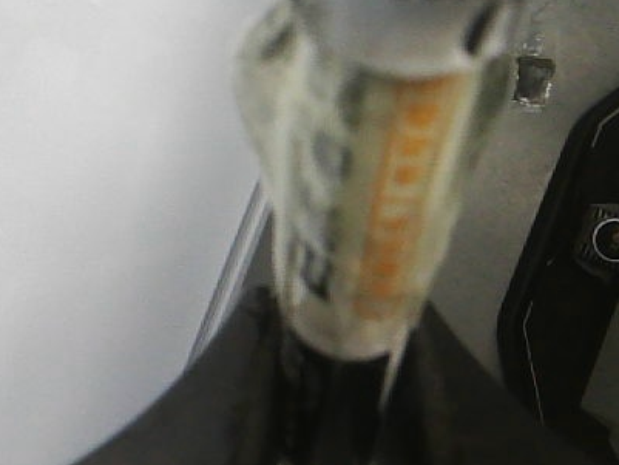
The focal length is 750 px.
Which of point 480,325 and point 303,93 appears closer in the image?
point 303,93

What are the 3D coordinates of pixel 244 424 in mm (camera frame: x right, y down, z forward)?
(-7, 20, 82)

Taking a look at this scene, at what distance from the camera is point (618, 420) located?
0.747 m

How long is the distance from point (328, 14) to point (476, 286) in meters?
0.990

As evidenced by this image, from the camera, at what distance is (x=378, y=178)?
7.8 centimetres

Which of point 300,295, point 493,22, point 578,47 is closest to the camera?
point 493,22

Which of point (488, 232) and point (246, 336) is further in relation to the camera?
point (488, 232)

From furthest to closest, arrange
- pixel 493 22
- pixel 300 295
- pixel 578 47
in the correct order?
pixel 578 47 > pixel 300 295 > pixel 493 22

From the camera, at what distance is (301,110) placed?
0.260 ft

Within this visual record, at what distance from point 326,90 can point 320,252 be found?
0.021 m

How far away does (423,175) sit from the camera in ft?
0.256

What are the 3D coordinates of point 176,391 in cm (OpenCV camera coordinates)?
(-1.5, 1.8, 8.9)

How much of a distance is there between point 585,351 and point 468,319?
7.74 inches

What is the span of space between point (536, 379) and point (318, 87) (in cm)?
89.9

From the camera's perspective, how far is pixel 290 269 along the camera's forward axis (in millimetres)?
95

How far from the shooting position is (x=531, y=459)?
0.077 metres

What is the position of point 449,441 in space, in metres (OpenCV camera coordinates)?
(0.015, 0.022, 0.082)

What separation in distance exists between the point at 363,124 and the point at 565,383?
873 millimetres

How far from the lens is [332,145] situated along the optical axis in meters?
0.078

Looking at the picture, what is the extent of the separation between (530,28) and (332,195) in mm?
1010

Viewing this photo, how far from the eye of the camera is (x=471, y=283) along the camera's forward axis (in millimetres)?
1030

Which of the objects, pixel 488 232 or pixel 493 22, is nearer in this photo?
pixel 493 22

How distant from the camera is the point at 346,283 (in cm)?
9.0
